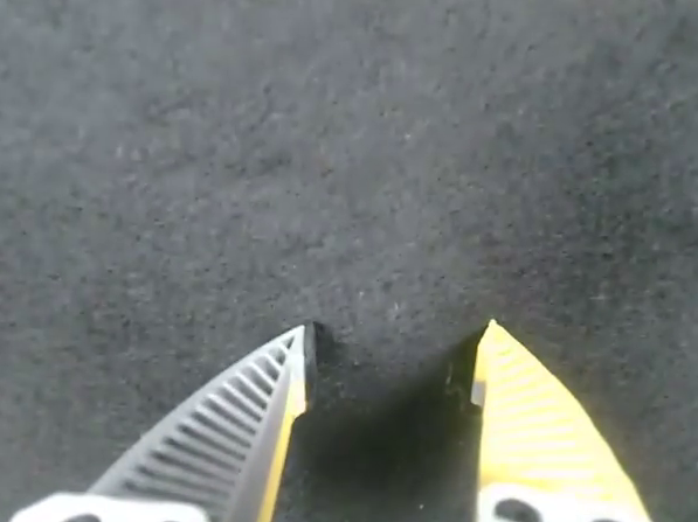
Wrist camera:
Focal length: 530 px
point (90, 30) further than 21 centimetres from cam
no
Tell me which of point (565, 332) and point (195, 420) sits nearer to the lens. Tell me briefly.
Checking point (565, 332) against point (195, 420), the one with less depth is point (195, 420).
Camera distance of point (513, 171)? (in cm) A rough figure will do. Tell me briefly.
The depth of point (513, 171) is 11 centimetres.
